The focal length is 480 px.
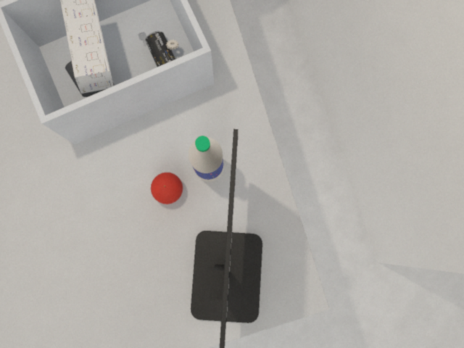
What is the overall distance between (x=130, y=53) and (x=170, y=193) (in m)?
0.41

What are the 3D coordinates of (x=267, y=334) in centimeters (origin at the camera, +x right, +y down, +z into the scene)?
(13.8, 61.7, 182.7)

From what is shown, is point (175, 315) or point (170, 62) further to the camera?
point (175, 315)

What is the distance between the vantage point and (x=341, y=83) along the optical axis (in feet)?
5.46

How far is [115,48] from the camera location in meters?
1.28

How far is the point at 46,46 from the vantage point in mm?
1279

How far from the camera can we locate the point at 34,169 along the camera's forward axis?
123.3cm

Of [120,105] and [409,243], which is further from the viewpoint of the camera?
[409,243]

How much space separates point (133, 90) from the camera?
3.526 feet

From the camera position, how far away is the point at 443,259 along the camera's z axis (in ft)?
4.17

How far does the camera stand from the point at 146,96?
1143 mm

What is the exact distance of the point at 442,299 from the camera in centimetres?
184.9

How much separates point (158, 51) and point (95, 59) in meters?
0.21

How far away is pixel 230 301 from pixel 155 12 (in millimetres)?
791

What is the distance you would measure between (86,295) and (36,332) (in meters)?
0.15

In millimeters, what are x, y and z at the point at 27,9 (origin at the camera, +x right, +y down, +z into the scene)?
(-476, -385, 1109)
